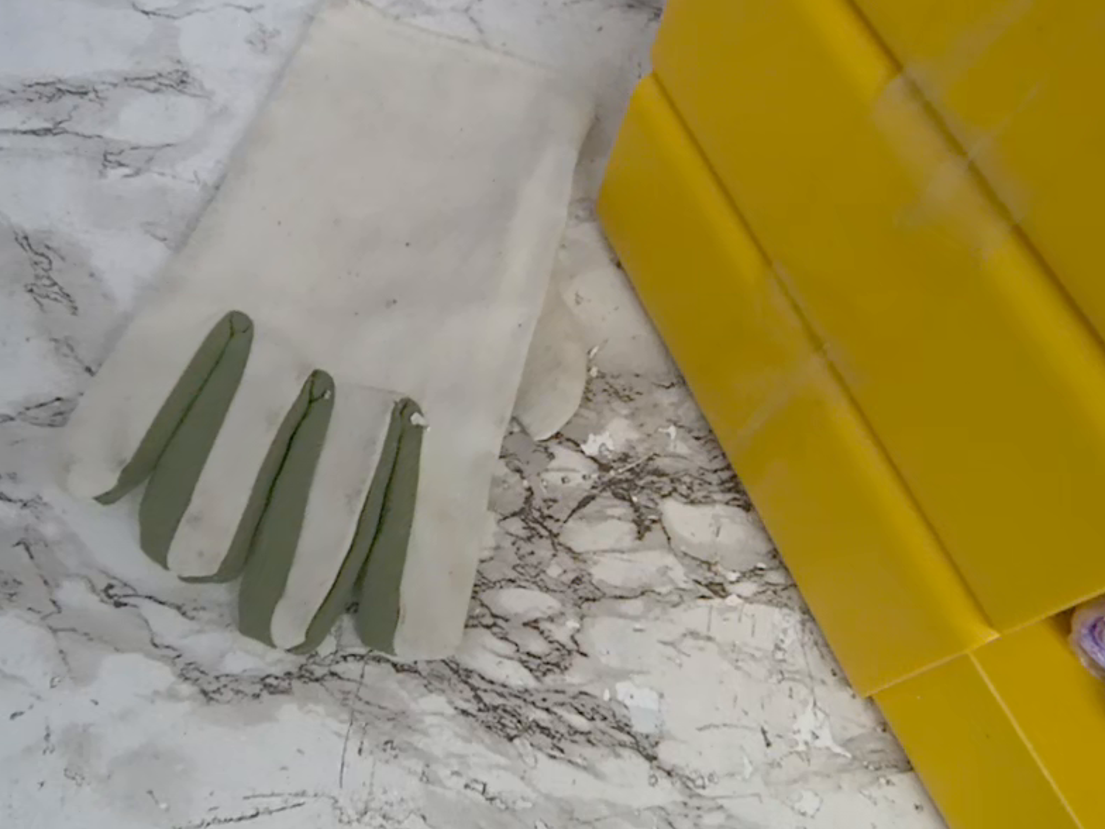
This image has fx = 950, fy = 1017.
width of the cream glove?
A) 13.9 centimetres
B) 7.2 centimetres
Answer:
A
